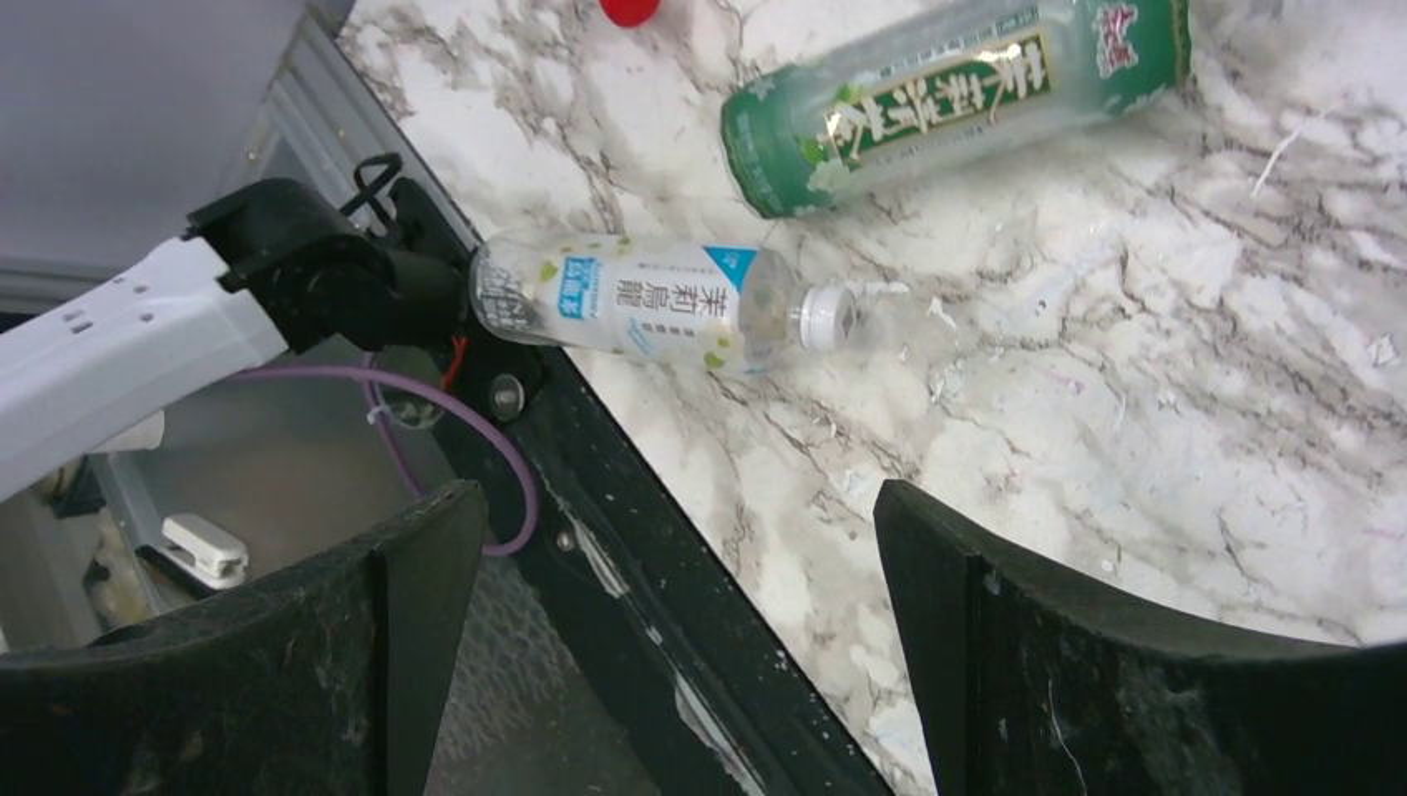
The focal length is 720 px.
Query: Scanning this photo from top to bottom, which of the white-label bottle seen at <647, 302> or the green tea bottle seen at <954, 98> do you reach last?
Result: the white-label bottle
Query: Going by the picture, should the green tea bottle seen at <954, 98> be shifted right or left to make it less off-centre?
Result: left
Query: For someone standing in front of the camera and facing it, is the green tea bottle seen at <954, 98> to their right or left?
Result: left
